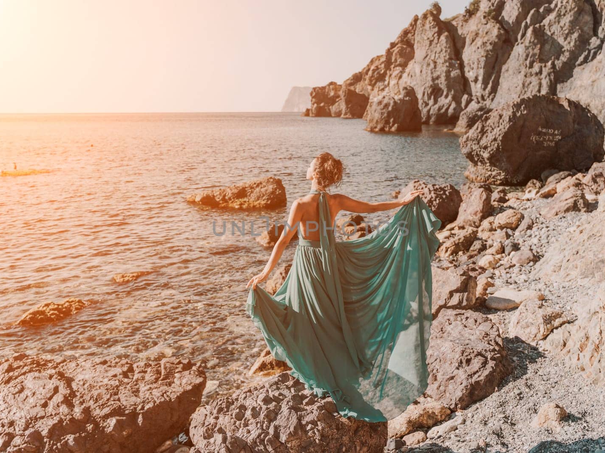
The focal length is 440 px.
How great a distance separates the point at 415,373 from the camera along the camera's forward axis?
481 centimetres

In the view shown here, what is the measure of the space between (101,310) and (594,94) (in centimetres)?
2951

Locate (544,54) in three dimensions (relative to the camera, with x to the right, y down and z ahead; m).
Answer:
(29.37, -20.86, 53.18)

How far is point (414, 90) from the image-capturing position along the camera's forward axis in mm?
77331

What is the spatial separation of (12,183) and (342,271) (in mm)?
34928

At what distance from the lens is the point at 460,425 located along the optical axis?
532 cm

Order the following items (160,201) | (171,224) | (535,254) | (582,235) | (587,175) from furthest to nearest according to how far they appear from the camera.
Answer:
(160,201) > (171,224) > (587,175) > (535,254) > (582,235)

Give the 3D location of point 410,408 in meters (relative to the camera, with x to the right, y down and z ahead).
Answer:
(1.44, 2.42, 5.86)

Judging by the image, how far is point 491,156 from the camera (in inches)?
878

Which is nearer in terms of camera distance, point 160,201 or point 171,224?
point 171,224

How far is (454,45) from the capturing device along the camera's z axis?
74115mm

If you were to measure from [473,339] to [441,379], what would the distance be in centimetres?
84

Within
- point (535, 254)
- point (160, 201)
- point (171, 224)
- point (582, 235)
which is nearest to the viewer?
point (582, 235)

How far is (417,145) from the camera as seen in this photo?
46880 mm

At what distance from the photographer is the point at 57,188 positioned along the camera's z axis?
29848 millimetres

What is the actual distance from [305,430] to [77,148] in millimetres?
66299

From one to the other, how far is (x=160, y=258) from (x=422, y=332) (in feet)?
39.2

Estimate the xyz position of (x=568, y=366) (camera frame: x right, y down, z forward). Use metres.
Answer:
(3.53, 1.86, 5.82)

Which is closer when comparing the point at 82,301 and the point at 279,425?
the point at 279,425

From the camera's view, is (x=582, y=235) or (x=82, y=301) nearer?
(x=582, y=235)

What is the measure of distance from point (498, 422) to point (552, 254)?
5684mm

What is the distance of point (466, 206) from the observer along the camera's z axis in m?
16.1

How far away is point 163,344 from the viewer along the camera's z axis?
9.45 m
